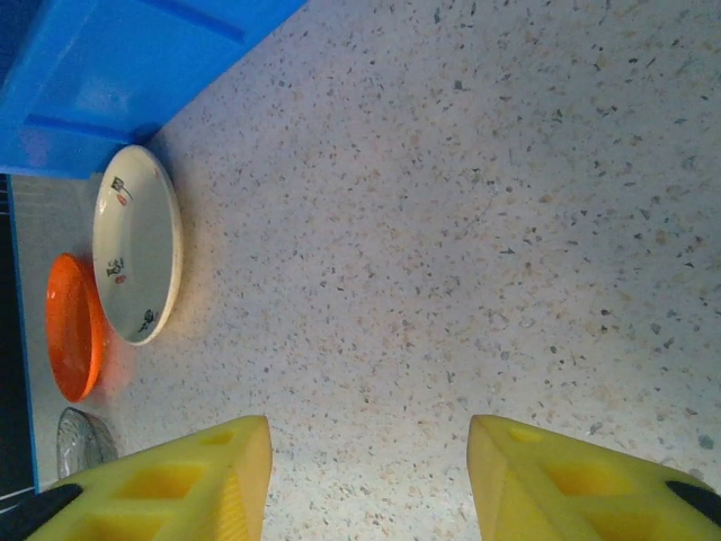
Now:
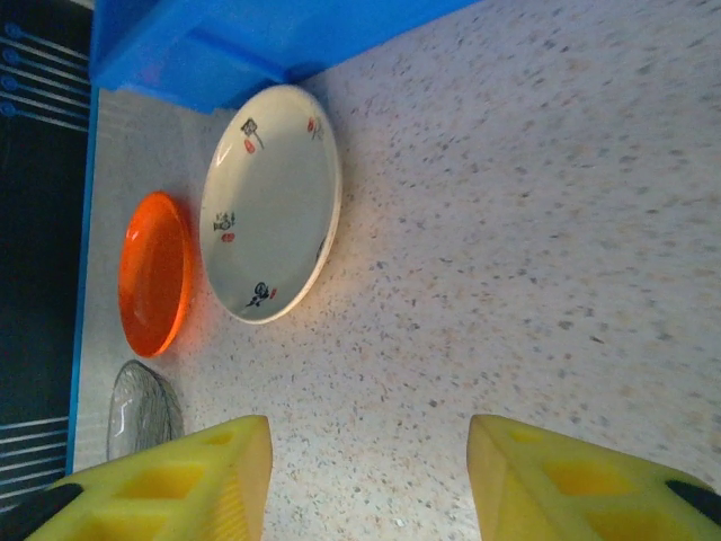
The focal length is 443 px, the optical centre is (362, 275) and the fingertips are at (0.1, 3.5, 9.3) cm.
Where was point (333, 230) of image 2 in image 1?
[176, 252]
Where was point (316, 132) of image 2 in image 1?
[159, 178]
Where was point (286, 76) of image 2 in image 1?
[132, 137]
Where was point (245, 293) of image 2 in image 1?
[137, 322]
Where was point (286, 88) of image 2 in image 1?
[131, 148]
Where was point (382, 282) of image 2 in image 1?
[222, 285]
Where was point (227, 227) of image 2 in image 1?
[118, 270]
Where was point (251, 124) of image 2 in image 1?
[118, 181]
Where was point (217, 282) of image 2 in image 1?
[115, 318]
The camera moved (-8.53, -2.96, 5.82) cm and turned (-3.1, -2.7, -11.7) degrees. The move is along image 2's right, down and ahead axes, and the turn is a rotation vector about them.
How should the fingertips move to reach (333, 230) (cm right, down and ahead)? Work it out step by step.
Same point in image 1: (176, 252)
Lens distortion: small
Without the rotation = (176, 252) rotated by (3.1, 2.7, 11.7) degrees = (210, 194)
Disparity in x = 210 - 333 = -123 px
Pixels from centre = 210 - 362 = -152 px
Depth = (focal length * move right - pixels from centre * move ahead) / disparity = (443 * (-8.53) - (-152) * 5.82) / (-123) = (-3778.79 - (-884.64)) / (-123) = -2894.15 / (-123) = 23.5 cm
Right of the camera = (x - centre x) * depth / focal length = (333 - 362) * 23.5 / 443 = -1.5 cm
Down from the camera = (y - centre y) * depth / focal length = (230 - 275) * 23.5 / 443 = -2.4 cm
From the fingertips = (right, down, depth) - fingertips = (-1.5, -2.4, 23.5) - (0.1, 3.5, 9.3) = (-1.6, -5.9, 14.2) cm
If I closed now, would that point be between the fingertips? no
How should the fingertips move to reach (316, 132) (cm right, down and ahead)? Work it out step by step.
Same point in image 1: (159, 178)
Lens distortion: small
Without the rotation = (159, 178) rotated by (3.1, 2.7, 11.7) degrees = (207, 118)
Disparity in x = 207 - 316 = -109 px
Pixels from centre = 207 - 362 = -155 px
Depth = (focal length * move right - pixels from centre * move ahead) / disparity = (443 * (-8.53) - (-155) * 5.82) / (-109) = (-3778.79 - (-902.1)) / (-109) = -2876.69 / (-109) = 26.4 cm
Right of the camera = (x - centre x) * depth / focal length = (316 - 362) * 26.4 / 443 = -2.7 cm
Down from the camera = (y - centre y) * depth / focal length = (132 - 275) * 26.4 / 443 = -8.5 cm
From the fingertips = (right, down, depth) - fingertips = (-2.7, -8.5, 26.4) - (0.1, 3.5, 9.3) = (-2.8, -12.0, 17.1) cm
If I closed now, would that point be between the fingertips? no
